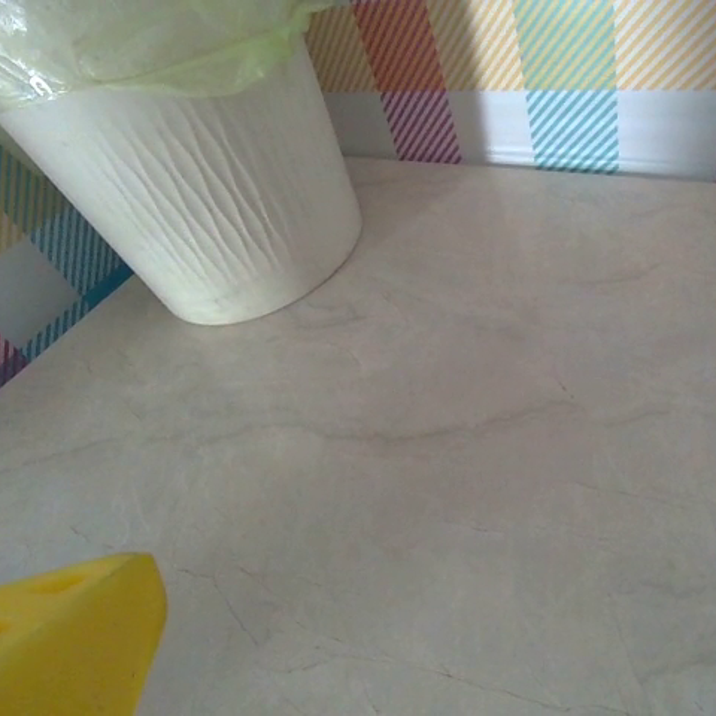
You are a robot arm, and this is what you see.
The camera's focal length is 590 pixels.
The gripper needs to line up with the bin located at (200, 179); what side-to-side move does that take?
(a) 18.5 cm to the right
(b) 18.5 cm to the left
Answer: b
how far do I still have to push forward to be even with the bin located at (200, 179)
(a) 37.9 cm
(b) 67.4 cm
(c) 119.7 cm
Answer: a
